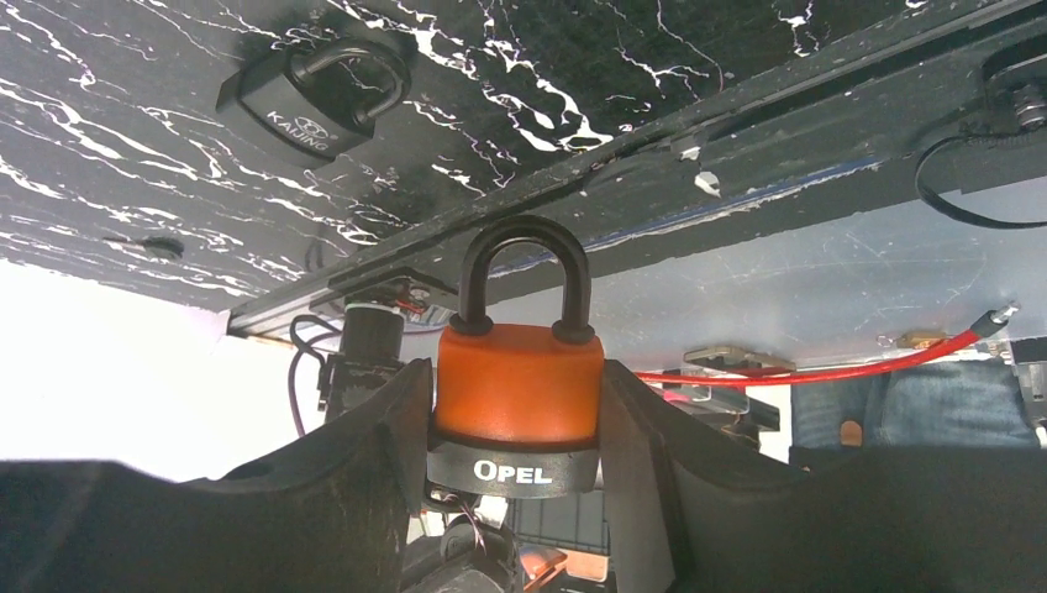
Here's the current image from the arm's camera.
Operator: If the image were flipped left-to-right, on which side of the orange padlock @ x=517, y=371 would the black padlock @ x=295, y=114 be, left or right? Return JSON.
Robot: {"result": "right"}
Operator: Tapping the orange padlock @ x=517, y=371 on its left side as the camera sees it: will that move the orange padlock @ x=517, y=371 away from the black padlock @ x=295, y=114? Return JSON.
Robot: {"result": "yes"}
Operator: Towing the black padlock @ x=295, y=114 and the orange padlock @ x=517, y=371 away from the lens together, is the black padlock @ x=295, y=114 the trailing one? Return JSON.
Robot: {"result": "no"}
